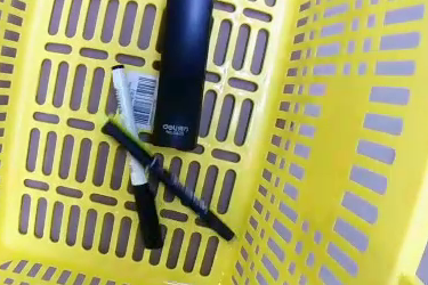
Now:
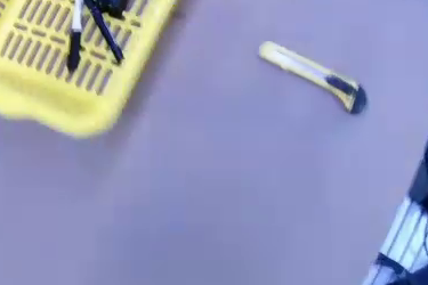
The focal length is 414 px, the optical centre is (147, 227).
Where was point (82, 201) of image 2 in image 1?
out of view
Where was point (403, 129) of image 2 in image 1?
out of view
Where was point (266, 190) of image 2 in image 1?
out of view
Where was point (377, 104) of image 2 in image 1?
out of view
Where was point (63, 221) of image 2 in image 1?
out of view
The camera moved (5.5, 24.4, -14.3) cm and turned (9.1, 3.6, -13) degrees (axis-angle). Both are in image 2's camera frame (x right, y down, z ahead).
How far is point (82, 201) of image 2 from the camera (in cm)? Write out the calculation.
Match in image 1: out of view, so can't triangulate
Depth: about 48.4 cm
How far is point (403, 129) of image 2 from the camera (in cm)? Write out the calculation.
Match in image 1: out of view, so can't triangulate
Depth: about 44.1 cm
